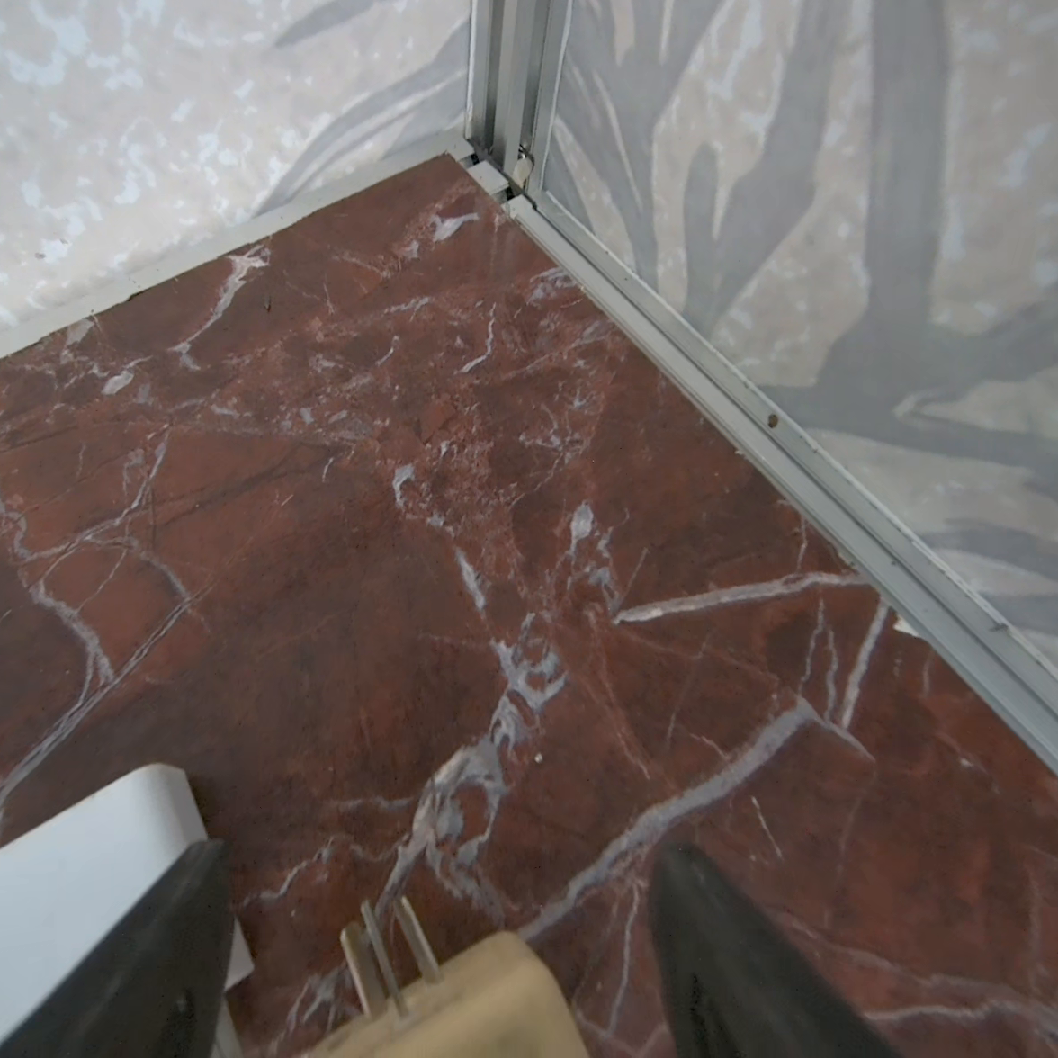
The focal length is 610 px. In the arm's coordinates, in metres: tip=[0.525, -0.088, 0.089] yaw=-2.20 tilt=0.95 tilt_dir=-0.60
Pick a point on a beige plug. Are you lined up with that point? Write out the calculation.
Beige plug: at (475, 997)
Where the gripper would land, going straight down: (454, 867)
Offset right in the picture ~ 0.004 m
Offset up in the picture ~ -0.019 m
Picture right, in the arm's axes = (cos(yaw), sin(yaw)) = (cos(-2.20), sin(-2.20)) = (-0.589, -0.808)
Picture up, in the arm's axes = (-sin(yaw), cos(yaw)) = (0.808, -0.589)
Move = offset right * picture right + offset up * picture up = 0.004 * (-0.589, -0.808) + (-0.019) * (0.808, -0.589) = (-0.018, 0.008) m
New position = tip + move = (0.525, -0.088) + (-0.018, 0.008) = (0.507, -0.080) m
Distance to move = sqrt((-0.018)**2 + 0.008**2) = 0.01970 m
Lined up (within 0.02 m)? 0.01970 < 0.02, so yes
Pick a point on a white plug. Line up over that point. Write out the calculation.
White plug: at (84, 902)
Where the gripper would land, going straight down: (454, 867)
Offset right in the picture ~ -0.083 m
Offset up in the picture ~ -0.007 m
Picture right, in the arm's axes = (cos(yaw), sin(yaw)) = (cos(-2.20), sin(-2.20)) = (-0.589, -0.808)
Picture up, in the arm's axes = (-sin(yaw), cos(yaw)) = (0.808, -0.589)
Move = offset right * picture right + offset up * picture up = -0.083 * (-0.589, -0.808) + (-0.007) * (0.808, -0.589) = (0.043, 0.071) m
New position = tip + move = (0.525, -0.088) + (0.043, 0.071) = (0.568, -0.017) m
Distance to move = sqrt(0.043**2 + 0.071**2) = 0.083 m
Lined up before the move (within 0.02 m)? 0.083 >= 0.02, so no
